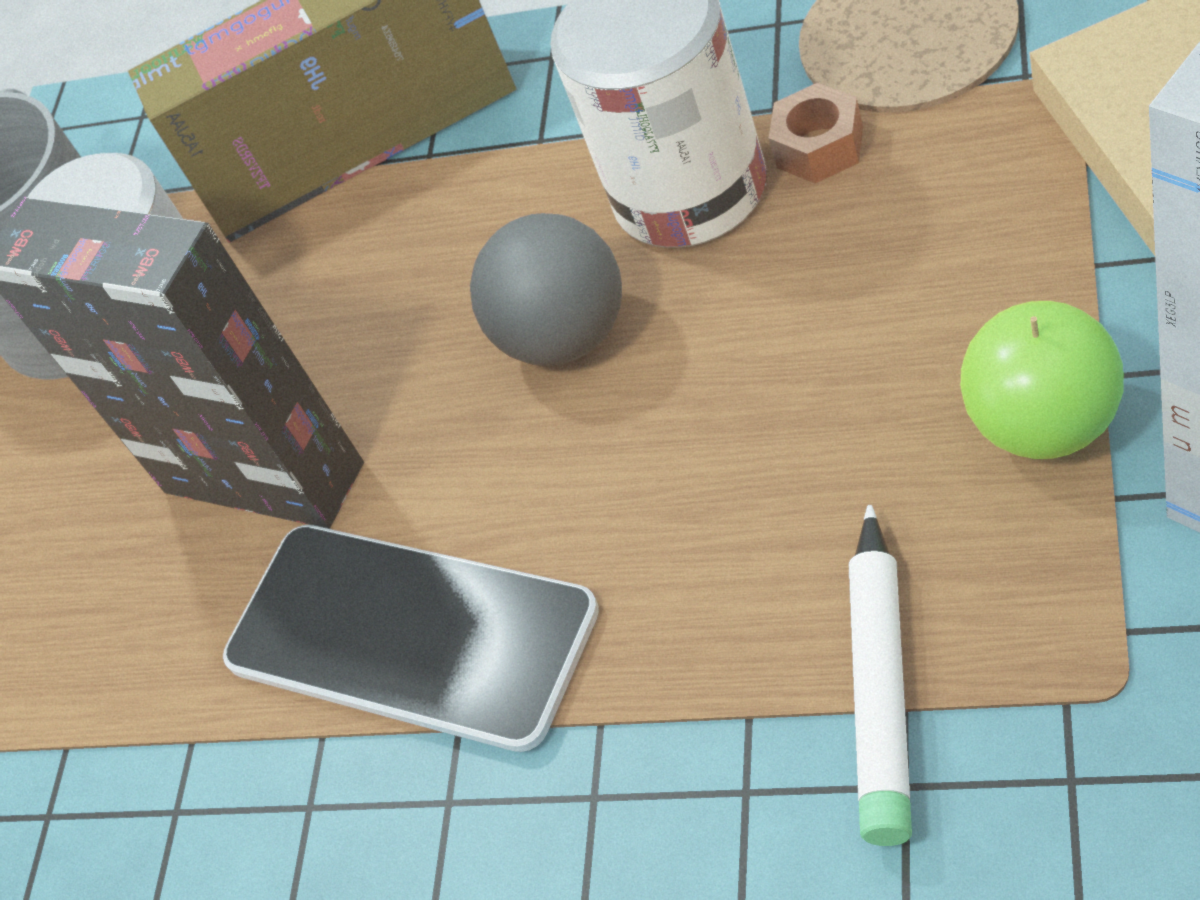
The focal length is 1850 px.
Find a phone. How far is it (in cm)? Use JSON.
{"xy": [414, 636], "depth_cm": 75.5}
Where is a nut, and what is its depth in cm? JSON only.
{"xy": [811, 117], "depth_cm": 86.2}
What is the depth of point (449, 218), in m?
0.90
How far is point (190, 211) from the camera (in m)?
0.95
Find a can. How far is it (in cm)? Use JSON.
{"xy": [662, 115], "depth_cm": 77.7}
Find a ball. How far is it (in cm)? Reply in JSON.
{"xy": [546, 289], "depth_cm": 77.7}
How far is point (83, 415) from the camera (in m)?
0.89
